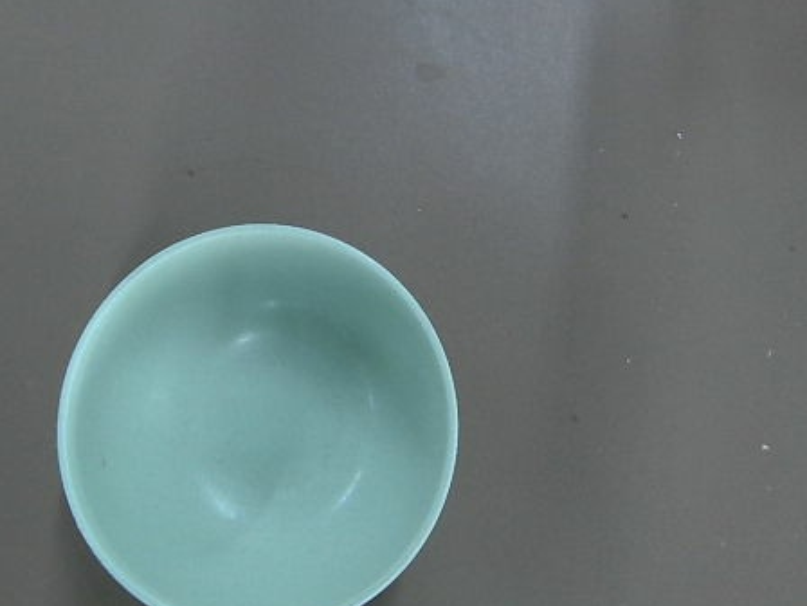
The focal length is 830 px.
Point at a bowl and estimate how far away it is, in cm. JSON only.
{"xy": [262, 422], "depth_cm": 33.0}
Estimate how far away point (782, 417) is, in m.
0.331
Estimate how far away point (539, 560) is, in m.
0.321
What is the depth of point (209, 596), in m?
0.281
